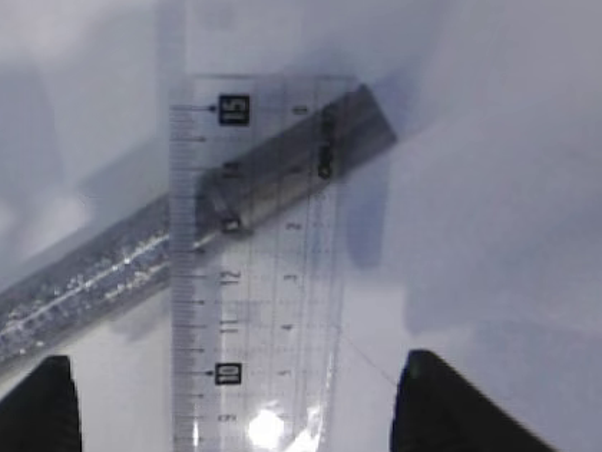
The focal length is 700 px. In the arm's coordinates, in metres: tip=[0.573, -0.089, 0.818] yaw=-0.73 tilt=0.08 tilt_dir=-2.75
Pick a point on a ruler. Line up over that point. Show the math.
Ruler: pixel (252, 383)
Going straight down, the gripper lands at: (235, 298)
Offset right in the picture ≈ 0.004 m
Offset up in the picture ≈ -0.021 m
Picture right, in the arm's axes = (cos(yaw), sin(yaw)) = (cos(-0.73), sin(-0.73)) = (0.745, -0.667)
Picture up, in the arm's axes = (-sin(yaw), cos(yaw)) = (0.667, 0.745)
Move = offset right * picture right + offset up * picture up = 0.004 * (0.745, -0.667) + (-0.021) * (0.667, 0.745) = (-0.011, -0.018) m
Goal = tip + move = (0.573, -0.089) + (-0.011, -0.018) = (0.562, -0.107) m
Distance to move = sqrt((-0.011)^2 + (-0.018)^2) = 0.021 m
Already lined up (within 0.02 m)? 0.021 >= 0.02, so no
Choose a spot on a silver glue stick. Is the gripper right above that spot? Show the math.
Silver glue stick: pixel (39, 317)
Going straight down, the gripper lands at: (235, 298)
Offset right in the picture ≈ -0.039 m
Offset up in the picture ≈ -0.001 m
Picture right, in the arm's axes = (cos(yaw), sin(yaw)) = (cos(-0.73), sin(-0.73)) = (0.745, -0.667)
Picture up, in the arm's axes = (-sin(yaw), cos(yaw)) = (0.667, 0.745)
Move = offset right * picture right + offset up * picture up = -0.039 * (0.745, -0.667) + (-0.001) * (0.667, 0.745) = (-0.030, 0.025) m
Goal = tip + move = (0.573, -0.089) + (-0.030, 0.025) = (0.543, -0.064) m
Distance to move = sqrt((-0.030)^2 + 0.025^2) = 0.039 m
Lined up (within 0.02 m)? 0.039 >= 0.02, so no
